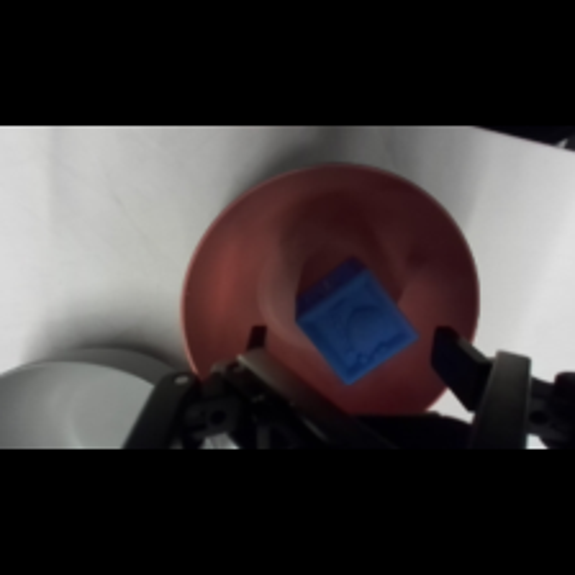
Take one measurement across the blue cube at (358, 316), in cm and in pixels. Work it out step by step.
Actual span ≈ 5.0 cm
Edges: (318, 348), (385, 296)
Span in the image = sqrt((385 - 318)^2 + (348 - 296)^2) = 85 px
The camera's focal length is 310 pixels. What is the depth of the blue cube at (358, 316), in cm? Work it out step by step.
Distance = focal length * actual span / span in the image = 310 * 5.0 / 85 = 18.2 cm
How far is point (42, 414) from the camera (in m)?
0.237
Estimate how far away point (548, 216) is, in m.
0.235
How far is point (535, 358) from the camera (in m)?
0.263
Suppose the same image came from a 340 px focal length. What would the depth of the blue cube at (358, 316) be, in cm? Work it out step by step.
Distance = focal length * actual span / span in the image = 340 * 5.0 / 85 = 20.0 cm
